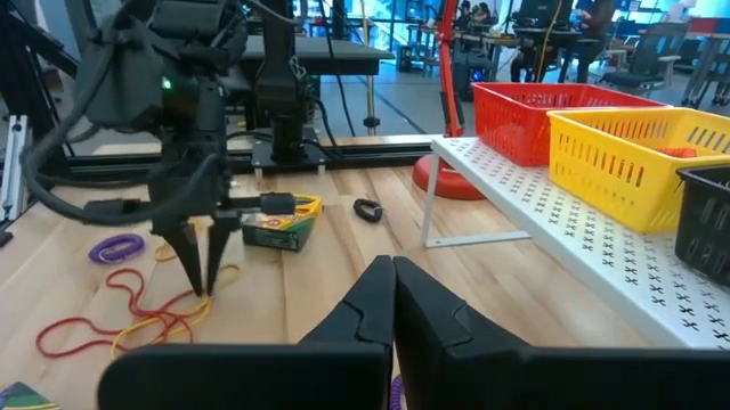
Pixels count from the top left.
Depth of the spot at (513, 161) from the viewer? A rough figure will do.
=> ~35 centimetres.
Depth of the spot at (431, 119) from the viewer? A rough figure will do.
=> ~345 centimetres.
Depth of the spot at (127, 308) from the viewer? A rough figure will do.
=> ~35 centimetres.
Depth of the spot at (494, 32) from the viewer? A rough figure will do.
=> ~426 centimetres.
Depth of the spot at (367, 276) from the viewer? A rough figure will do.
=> ~9 centimetres.
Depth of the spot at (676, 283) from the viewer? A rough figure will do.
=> ~20 centimetres.
